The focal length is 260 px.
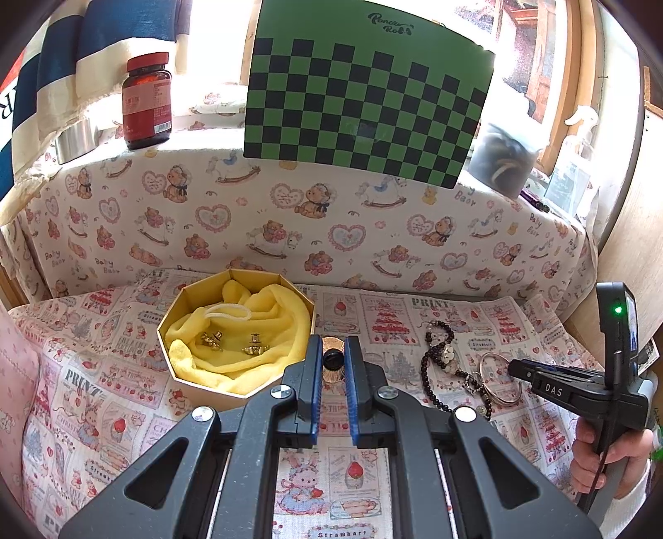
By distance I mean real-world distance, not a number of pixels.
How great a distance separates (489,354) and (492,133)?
0.850 feet

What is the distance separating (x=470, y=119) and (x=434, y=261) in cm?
16.6

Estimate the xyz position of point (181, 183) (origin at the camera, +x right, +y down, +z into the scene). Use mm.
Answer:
(-137, -87, 194)

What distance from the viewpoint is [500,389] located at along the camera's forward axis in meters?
0.205

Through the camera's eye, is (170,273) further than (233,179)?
Yes

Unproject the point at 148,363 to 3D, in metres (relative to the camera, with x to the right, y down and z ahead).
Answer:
(-0.161, 0.077, 0.174)

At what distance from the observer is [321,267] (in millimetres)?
277

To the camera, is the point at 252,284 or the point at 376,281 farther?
the point at 376,281

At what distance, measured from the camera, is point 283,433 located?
0.206 feet

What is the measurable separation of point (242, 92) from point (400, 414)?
1.131 feet

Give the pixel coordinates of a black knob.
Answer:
[332, 359]

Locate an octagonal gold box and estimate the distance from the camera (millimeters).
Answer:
(232, 392), 140 millimeters

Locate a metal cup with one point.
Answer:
[77,141]

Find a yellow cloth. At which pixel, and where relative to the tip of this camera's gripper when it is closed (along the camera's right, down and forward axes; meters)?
(274,324), offset (-0.045, 0.003, 0.069)

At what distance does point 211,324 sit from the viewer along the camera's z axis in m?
0.191

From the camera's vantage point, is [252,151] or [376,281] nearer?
[252,151]

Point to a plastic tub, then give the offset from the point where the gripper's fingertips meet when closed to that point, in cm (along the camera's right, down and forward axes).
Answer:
(506, 160), offset (20.5, -17.1, 9.0)

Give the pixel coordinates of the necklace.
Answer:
(431, 361)

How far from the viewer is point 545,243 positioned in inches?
10.43

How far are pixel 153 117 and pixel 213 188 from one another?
10.8 cm

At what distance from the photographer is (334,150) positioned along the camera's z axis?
16.9 cm

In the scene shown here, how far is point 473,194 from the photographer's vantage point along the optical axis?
0.730ft

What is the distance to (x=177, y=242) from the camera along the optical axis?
236 millimetres
